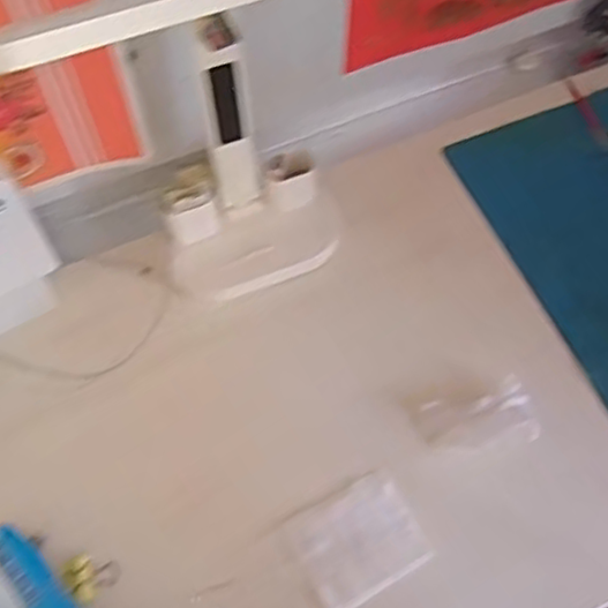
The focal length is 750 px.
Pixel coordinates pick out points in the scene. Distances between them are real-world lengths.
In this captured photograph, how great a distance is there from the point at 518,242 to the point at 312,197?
0.20 m

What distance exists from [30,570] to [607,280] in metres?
0.54

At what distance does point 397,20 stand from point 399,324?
0.920ft

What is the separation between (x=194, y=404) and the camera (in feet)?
2.19

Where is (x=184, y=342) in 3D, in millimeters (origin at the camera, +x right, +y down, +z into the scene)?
(-108, 33, 670)

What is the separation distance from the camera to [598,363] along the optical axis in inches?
26.02

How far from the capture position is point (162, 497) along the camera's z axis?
0.65 m

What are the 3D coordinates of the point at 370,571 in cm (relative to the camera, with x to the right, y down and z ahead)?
(5.1, 20.7, 60.6)

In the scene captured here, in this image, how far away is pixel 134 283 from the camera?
0.68m

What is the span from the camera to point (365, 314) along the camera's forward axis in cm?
68.5

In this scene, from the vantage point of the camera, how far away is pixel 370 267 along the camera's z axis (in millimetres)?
697

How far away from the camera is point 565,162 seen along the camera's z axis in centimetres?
75.4

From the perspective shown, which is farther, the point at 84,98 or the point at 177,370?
the point at 177,370

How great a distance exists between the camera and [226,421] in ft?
2.20

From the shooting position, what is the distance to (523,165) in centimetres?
74.3

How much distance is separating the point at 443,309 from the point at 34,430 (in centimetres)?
37.2

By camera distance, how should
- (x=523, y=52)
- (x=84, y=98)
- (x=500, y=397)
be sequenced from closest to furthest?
(x=84, y=98), (x=500, y=397), (x=523, y=52)

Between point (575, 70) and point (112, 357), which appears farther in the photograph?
point (575, 70)

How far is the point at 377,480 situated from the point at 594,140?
0.41 meters

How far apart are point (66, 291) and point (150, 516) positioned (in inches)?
8.38

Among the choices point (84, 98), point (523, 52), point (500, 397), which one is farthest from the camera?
point (523, 52)

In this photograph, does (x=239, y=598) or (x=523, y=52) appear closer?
(x=239, y=598)

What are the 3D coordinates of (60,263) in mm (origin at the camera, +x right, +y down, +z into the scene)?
(-224, -38, 680)
